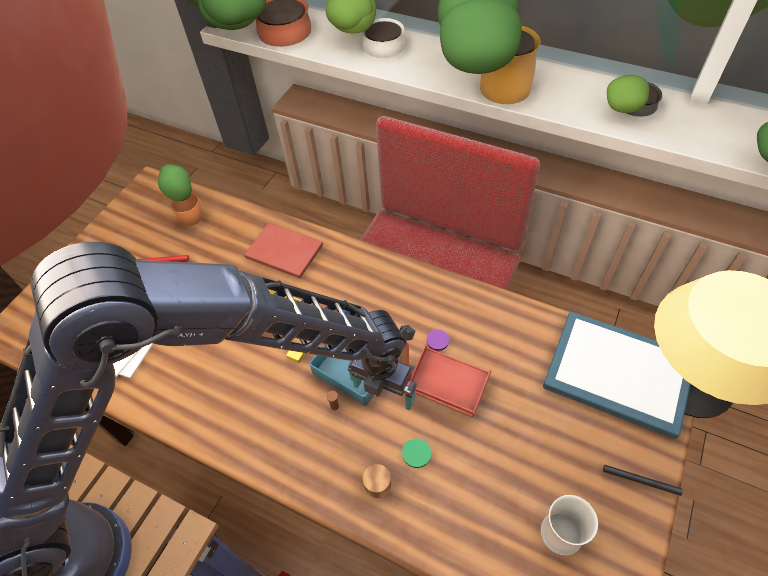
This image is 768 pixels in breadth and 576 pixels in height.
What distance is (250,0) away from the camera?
6.223 ft

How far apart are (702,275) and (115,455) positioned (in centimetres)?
219.4

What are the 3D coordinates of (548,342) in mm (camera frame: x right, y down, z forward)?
(403, 133, 1441)

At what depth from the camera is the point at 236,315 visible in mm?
741

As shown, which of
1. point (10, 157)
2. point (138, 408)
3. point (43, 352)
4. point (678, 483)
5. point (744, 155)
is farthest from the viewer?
point (744, 155)

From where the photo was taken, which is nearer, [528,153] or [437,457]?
[437,457]

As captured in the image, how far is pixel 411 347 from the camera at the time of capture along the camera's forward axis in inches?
57.13

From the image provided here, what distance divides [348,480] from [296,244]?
2.198 feet

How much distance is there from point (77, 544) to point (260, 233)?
35.38 inches

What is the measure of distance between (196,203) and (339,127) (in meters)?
0.813

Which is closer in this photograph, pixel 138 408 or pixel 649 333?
pixel 138 408

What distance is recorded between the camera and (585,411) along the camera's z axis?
1335 mm

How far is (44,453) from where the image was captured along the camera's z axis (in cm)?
76.1

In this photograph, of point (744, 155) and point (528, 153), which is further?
point (528, 153)

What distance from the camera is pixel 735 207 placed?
200.4 centimetres

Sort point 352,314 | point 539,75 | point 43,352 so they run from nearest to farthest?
point 43,352 → point 352,314 → point 539,75

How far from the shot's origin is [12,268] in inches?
104.20

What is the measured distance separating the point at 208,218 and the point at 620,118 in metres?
1.279

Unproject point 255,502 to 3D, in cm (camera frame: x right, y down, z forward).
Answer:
(-43.6, 72.8, 200.0)

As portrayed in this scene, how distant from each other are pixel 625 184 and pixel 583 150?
7.55 inches

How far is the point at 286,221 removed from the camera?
171.1cm

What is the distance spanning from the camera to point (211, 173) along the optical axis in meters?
2.944

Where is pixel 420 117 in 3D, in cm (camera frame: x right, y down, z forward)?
(14.6, -68.0, 234.8)
